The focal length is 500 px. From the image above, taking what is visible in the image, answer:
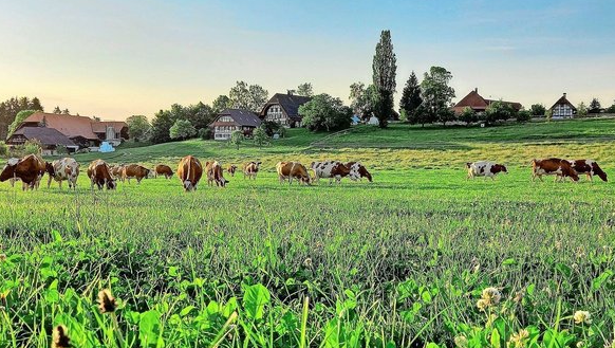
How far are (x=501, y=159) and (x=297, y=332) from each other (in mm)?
49292

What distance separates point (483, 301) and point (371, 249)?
3.27 m

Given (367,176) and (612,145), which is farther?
(612,145)

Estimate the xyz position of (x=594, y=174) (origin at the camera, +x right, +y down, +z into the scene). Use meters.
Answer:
(16.32, 0.00, 28.30)

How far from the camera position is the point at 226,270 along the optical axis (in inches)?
185

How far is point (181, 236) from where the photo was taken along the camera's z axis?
6682mm

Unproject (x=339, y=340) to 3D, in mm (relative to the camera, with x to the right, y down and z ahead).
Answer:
(152, 782, 2335)

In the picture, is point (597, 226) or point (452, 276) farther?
point (597, 226)

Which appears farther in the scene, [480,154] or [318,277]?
[480,154]

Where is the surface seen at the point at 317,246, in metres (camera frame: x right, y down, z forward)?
(0.12, 0.85, 5.75)

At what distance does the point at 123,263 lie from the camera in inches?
204

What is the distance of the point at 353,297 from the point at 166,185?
1027 inches

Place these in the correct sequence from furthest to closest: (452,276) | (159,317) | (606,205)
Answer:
(606,205) → (452,276) → (159,317)

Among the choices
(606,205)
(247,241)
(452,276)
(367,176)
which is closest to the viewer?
(452,276)

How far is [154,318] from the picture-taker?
2.33 m

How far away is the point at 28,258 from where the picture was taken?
4593 mm

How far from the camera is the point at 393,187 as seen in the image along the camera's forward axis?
2242cm

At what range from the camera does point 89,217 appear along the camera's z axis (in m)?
8.45

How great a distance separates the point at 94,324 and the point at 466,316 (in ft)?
7.51

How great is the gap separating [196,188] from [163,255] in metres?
18.6

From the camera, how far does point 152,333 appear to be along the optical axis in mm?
2304

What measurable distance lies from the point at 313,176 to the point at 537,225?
26666 millimetres

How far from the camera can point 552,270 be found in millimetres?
4921
